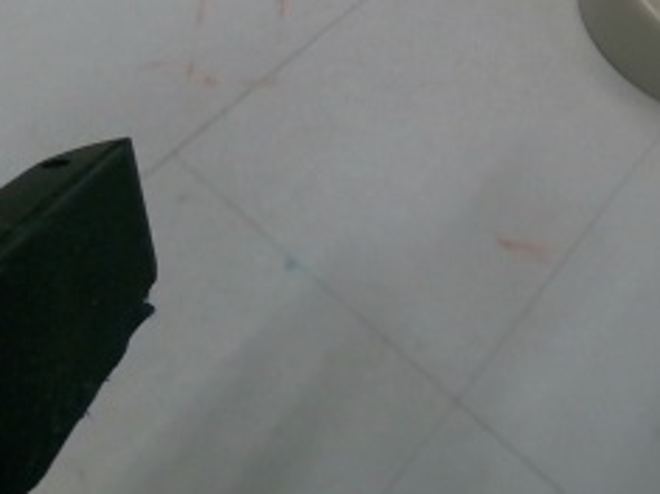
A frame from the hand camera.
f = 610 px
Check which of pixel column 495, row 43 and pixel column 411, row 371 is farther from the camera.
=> pixel column 495, row 43
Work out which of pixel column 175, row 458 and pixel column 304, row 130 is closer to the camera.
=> pixel column 175, row 458
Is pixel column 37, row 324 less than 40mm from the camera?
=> no
